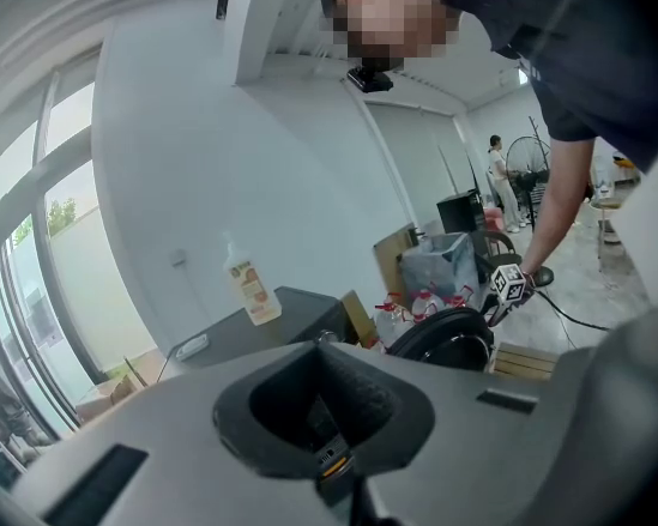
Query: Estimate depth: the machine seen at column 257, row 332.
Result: About 0.495 m from the camera.
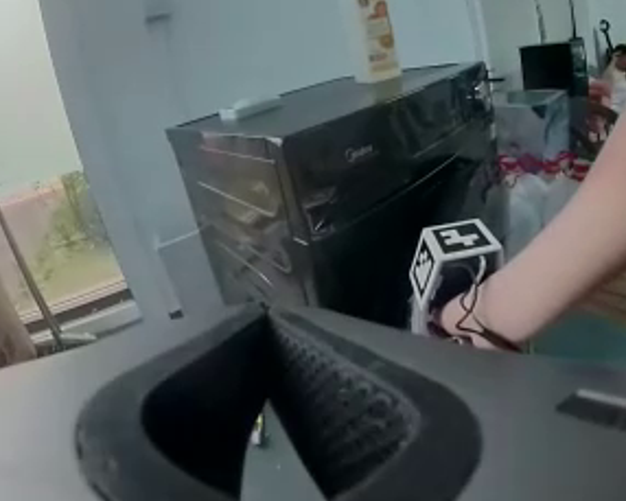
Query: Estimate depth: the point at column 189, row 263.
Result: About 0.983 m from the camera.
